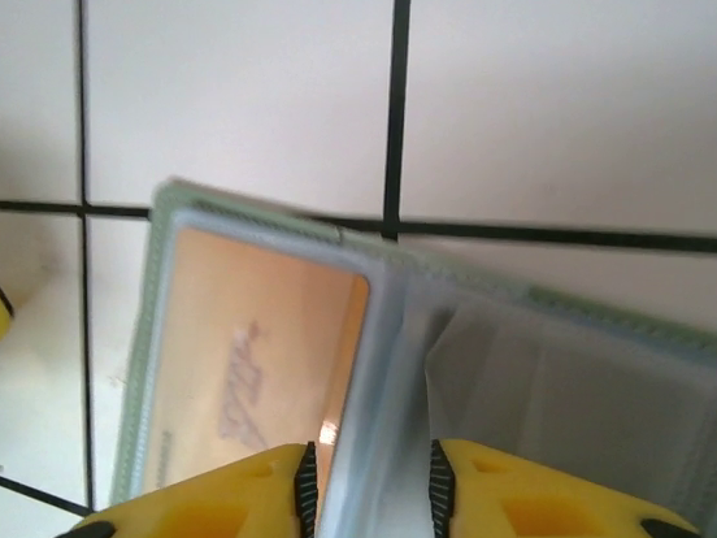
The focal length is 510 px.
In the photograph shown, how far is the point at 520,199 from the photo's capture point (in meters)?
0.108

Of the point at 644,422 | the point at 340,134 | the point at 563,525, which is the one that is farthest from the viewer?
the point at 340,134

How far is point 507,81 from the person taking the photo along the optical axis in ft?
0.351

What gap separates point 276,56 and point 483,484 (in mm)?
107

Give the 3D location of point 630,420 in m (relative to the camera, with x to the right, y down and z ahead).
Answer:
(0.055, 0.031, 0.102)

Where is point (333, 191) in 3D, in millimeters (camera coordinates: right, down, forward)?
(-6, -19, 125)

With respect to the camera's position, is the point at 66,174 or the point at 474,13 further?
the point at 66,174

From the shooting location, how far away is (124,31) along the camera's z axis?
0.146 m

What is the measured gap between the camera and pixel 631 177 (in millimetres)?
99

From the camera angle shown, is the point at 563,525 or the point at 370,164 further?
the point at 370,164

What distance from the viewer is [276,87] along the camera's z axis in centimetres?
12.8

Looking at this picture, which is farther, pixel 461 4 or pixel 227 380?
pixel 227 380

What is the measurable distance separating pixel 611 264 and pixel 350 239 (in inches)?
2.25

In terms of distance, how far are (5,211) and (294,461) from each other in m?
0.148

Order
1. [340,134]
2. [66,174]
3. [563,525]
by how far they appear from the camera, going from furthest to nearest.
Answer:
[66,174], [340,134], [563,525]

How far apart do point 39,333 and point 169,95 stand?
0.304 ft

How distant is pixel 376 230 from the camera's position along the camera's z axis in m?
0.121

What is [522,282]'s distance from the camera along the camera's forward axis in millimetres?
109

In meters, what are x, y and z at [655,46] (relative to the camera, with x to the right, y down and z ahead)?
(0.056, -0.042, 0.096)

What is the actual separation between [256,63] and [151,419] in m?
0.106

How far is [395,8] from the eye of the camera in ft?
0.377

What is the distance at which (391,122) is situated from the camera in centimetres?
11.8

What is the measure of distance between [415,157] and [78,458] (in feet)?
0.482
